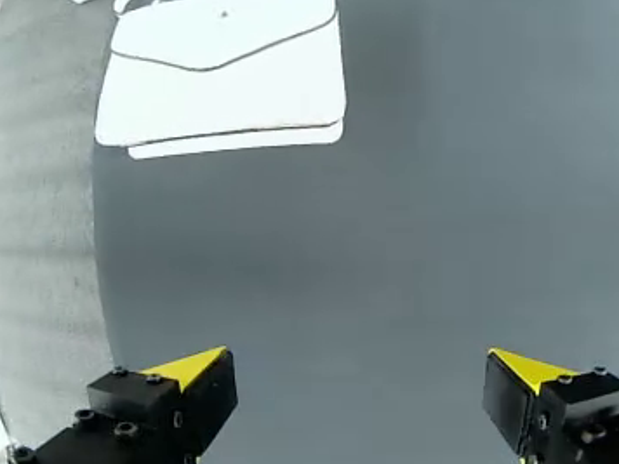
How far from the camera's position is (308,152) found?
31.5cm

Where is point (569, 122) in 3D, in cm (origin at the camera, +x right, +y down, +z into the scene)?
(26.4, -11.5, 29.8)

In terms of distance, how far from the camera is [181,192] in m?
0.32

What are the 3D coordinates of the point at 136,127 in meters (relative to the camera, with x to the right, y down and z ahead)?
(-0.135, -0.078, 0.253)

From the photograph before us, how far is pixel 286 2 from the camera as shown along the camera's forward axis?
245mm

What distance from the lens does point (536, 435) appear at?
7.2 cm

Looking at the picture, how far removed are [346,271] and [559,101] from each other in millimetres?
280

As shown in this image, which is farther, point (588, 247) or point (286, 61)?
point (588, 247)

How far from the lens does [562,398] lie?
6.4 centimetres

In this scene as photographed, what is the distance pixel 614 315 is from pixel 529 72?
290mm

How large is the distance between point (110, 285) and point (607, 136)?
0.55 meters

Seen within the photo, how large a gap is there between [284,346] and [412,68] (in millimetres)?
281

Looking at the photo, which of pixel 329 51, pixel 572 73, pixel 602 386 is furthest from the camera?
pixel 572 73

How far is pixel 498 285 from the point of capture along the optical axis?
310 mm

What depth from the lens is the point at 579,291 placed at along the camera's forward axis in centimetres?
30.5

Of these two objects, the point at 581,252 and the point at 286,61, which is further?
the point at 581,252

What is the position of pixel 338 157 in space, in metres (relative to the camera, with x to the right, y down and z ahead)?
(0.024, -0.065, 0.314)

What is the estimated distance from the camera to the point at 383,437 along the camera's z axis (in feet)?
1.06

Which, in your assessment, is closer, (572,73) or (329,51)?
(329,51)

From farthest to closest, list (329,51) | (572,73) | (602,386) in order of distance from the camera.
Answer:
(572,73) → (329,51) → (602,386)

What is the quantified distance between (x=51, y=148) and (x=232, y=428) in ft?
1.17

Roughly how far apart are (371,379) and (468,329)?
103mm

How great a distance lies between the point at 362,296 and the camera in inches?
12.51
